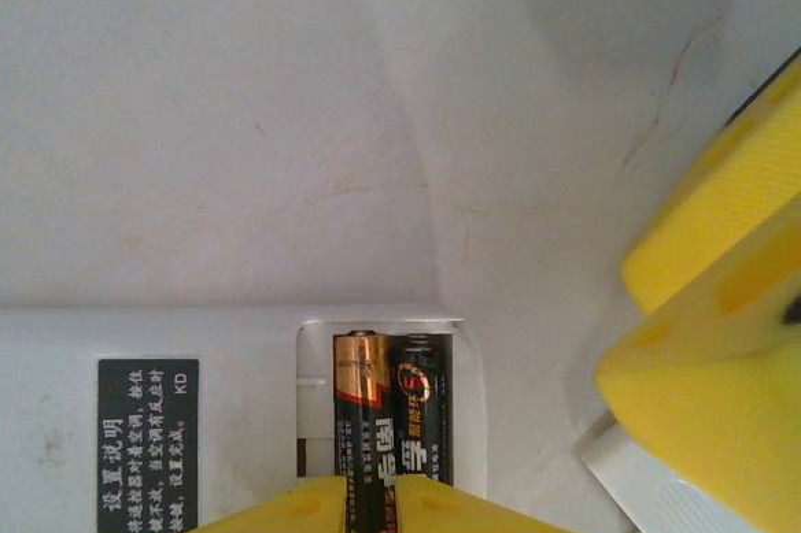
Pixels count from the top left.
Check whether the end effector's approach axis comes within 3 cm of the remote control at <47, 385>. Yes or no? no
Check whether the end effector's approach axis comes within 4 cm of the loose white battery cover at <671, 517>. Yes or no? no
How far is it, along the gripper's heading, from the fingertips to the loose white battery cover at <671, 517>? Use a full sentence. Depth-wise, along the approach, the loose white battery cover at <671, 517> lies in front of the fingers by 14 mm.
